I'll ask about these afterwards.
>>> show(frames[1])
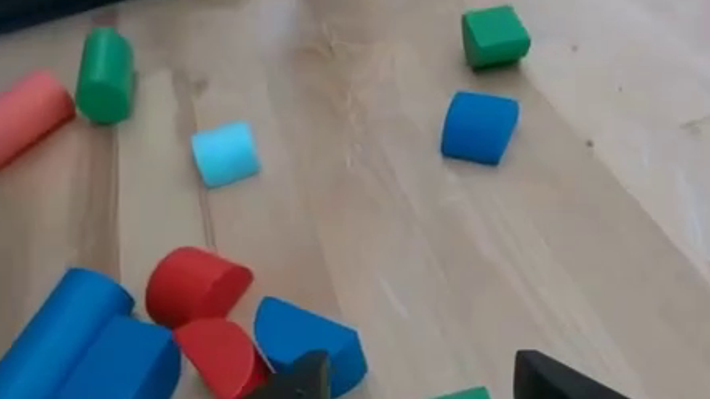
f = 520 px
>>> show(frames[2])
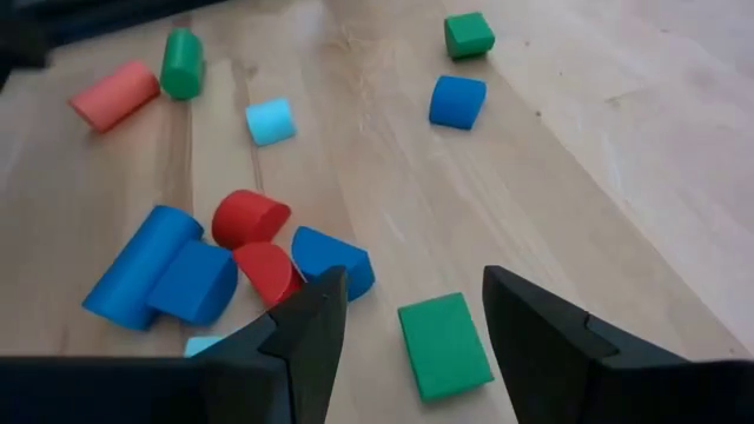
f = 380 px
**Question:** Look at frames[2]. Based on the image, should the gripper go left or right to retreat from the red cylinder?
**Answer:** Right.

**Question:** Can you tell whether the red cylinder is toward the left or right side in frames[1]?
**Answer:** Left.

